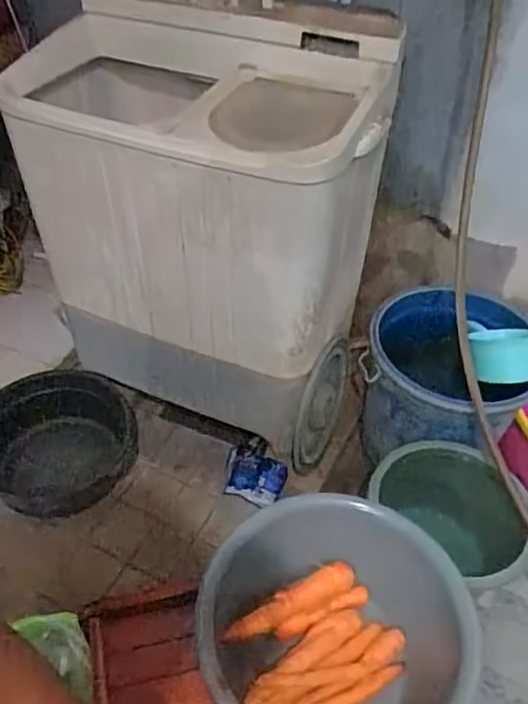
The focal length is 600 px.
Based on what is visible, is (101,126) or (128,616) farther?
(101,126)

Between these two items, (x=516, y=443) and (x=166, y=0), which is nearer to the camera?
(x=166, y=0)

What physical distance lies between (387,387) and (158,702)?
95.8cm

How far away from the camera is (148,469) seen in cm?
168.5

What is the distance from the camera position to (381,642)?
0.75 metres

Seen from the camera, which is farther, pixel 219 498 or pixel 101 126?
pixel 219 498

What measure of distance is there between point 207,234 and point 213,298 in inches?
6.90

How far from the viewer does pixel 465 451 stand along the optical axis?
4.521ft

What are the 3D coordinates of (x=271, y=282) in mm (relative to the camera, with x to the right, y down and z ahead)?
(15, -139, 1225)

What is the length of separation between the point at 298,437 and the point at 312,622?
2.748 ft

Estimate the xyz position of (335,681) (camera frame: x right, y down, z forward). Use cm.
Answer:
(8.3, 38.6, 69.4)

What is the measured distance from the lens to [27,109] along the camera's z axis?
1.12 metres

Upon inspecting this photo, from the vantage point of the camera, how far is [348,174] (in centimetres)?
108.1

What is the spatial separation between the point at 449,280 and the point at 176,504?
1097 mm

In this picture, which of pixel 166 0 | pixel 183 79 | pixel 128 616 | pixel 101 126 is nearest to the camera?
pixel 128 616

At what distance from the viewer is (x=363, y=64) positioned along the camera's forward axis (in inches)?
45.40

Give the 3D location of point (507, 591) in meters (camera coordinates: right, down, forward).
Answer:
(0.598, 0.588, 1.465)

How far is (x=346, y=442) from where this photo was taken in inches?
64.39

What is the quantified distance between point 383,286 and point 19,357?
49.57 inches

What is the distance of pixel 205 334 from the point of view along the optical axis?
1.36m

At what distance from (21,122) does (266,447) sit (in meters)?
0.97

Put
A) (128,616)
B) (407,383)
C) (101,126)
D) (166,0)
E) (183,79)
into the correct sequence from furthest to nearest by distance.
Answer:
(407,383) > (183,79) > (166,0) > (101,126) > (128,616)

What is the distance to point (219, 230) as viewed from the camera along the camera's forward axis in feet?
3.83
